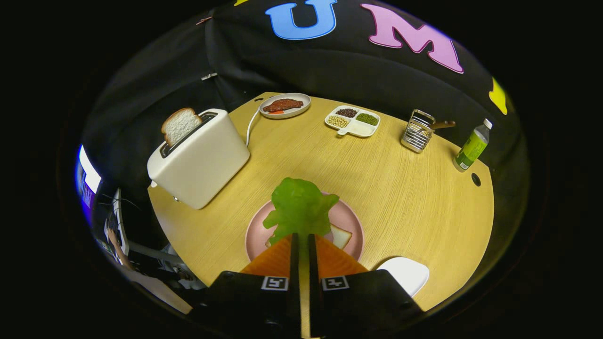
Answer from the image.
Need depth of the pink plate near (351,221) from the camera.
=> 0.246 metres.
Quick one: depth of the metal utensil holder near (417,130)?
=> 0.308 metres.
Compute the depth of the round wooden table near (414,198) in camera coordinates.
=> 0.269 metres.
